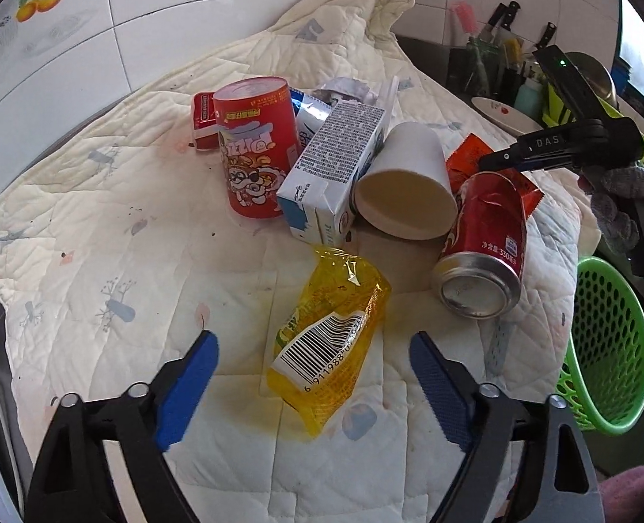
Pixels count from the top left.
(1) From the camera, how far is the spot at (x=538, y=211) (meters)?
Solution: 0.250 meters
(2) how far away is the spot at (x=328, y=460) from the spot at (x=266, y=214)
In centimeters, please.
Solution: 19.0 centimeters
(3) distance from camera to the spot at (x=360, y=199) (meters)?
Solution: 0.193 meters
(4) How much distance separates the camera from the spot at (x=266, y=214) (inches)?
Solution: 8.9 inches
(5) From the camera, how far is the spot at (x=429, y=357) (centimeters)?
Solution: 9.1 centimeters
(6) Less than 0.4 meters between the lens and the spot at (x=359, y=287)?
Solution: yes
